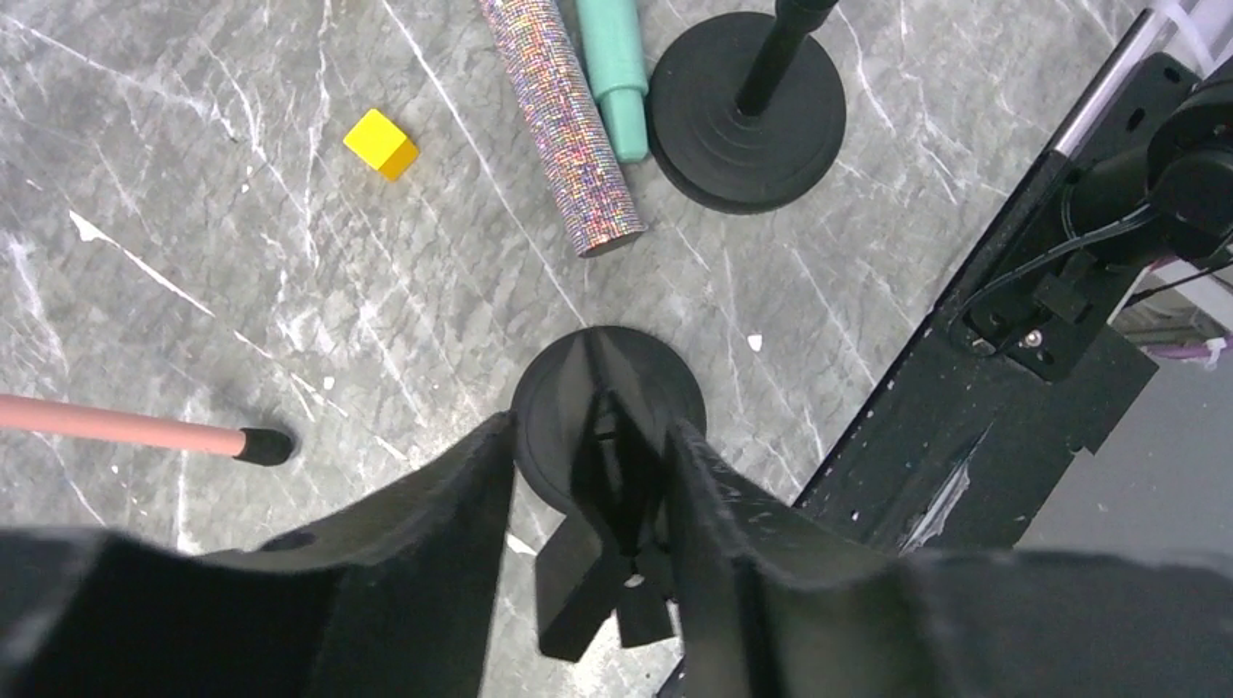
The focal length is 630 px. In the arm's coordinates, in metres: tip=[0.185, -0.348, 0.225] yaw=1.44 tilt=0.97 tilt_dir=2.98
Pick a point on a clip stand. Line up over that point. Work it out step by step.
Clip stand: pixel (746, 122)
Spot straight below the gripper: (589, 426)
Error right in the image ≈ 0.087 m
Error up in the image ≈ 0.163 m
Image right, in the arm's axes = (cos(yaw), sin(yaw)) = (cos(1.44), sin(1.44)) = (0.130, 0.991)
Image up, in the arm's axes = (-sin(yaw), cos(yaw)) = (-0.991, 0.130)
Move = error right × image right + error up × image up = 0.087 × (0.130, 0.991) + 0.163 × (-0.991, 0.130) = (-0.150, 0.107) m
Target = tip + move = (0.185, -0.348) + (-0.150, 0.107) = (0.035, -0.241) m
Distance to move = √((-0.150)² + 0.107²) = 0.184 m
Already lined up (within 0.02 m)? 0.184 ≥ 0.02, so no
